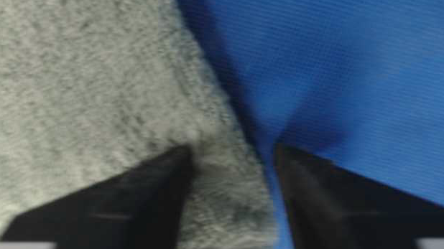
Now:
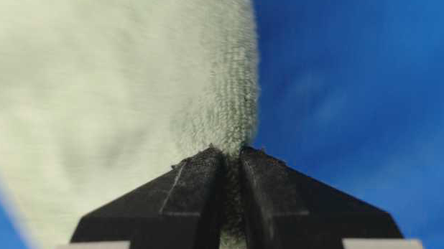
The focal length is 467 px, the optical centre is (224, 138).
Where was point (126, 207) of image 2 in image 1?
on the gripper
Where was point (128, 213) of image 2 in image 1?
on the gripper
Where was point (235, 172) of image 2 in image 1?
moved
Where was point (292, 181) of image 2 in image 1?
on the gripper
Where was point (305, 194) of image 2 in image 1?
on the gripper
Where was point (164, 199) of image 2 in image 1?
on the gripper
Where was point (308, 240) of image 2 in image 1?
on the gripper
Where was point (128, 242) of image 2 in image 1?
on the gripper
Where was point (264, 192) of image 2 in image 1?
on the gripper
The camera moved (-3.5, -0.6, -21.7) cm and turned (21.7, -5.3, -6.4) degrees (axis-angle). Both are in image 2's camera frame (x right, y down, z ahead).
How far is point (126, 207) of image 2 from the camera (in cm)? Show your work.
In image 1: it moves with the camera, so can't triangulate
Depth ≈ 9.4 cm
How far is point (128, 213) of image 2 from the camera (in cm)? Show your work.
In image 1: it moves with the camera, so can't triangulate
Depth ≈ 9.0 cm
